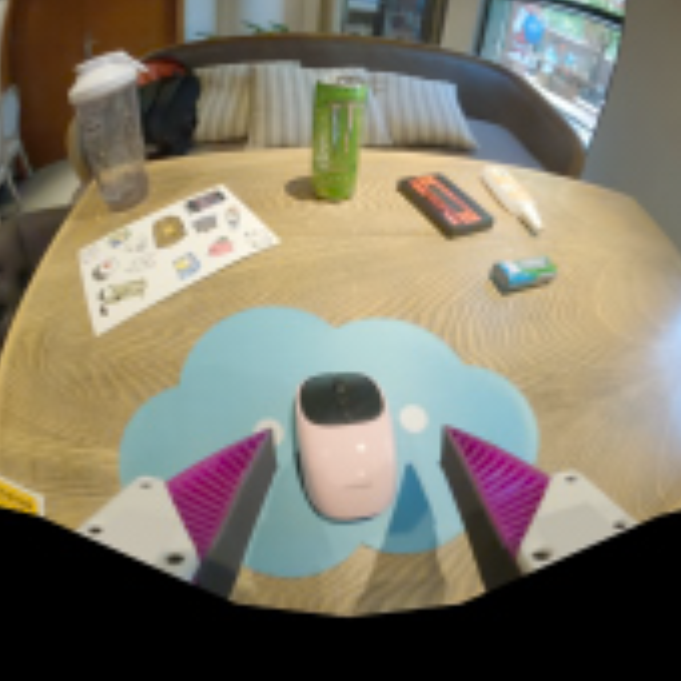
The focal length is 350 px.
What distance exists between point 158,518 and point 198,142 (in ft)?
3.953

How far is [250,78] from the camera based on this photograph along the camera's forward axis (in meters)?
0.976

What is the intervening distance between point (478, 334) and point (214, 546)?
0.283 meters

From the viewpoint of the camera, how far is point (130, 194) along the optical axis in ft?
1.207

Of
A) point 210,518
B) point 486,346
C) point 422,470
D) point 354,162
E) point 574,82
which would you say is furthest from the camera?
point 574,82

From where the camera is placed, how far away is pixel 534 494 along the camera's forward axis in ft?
0.297

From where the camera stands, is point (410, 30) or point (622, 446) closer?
point (622, 446)

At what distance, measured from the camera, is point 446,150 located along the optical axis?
1.007 m

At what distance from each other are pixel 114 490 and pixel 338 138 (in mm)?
398

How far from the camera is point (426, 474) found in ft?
0.747

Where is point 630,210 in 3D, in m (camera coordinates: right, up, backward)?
(0.648, 0.265, -0.529)

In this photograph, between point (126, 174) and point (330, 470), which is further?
point (126, 174)

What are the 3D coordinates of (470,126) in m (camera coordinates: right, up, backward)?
(0.521, 0.839, -1.132)

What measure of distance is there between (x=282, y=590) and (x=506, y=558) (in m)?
0.169

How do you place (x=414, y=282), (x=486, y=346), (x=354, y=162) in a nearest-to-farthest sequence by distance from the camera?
(x=486, y=346), (x=414, y=282), (x=354, y=162)

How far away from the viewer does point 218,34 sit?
1727 millimetres

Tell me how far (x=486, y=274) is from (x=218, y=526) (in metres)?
0.351

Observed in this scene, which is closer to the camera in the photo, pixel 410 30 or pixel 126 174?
pixel 126 174

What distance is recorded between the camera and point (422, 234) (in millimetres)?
383

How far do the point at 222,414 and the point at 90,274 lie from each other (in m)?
0.240

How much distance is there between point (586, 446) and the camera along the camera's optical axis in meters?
0.238

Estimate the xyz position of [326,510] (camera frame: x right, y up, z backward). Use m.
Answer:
(-0.009, -0.103, -0.194)

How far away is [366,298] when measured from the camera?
318 millimetres
